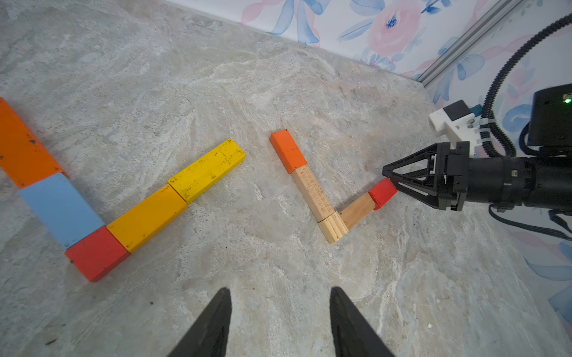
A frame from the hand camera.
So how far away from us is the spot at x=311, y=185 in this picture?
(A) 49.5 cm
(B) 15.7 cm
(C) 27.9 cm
C
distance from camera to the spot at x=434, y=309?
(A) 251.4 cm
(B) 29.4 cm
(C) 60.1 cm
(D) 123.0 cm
B
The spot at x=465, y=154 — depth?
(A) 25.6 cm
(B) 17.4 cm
A
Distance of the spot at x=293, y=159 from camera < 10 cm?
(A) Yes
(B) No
B
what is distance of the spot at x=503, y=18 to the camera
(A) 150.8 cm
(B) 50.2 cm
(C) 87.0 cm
B
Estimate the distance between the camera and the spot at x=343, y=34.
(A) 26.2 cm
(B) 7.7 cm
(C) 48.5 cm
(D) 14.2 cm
C
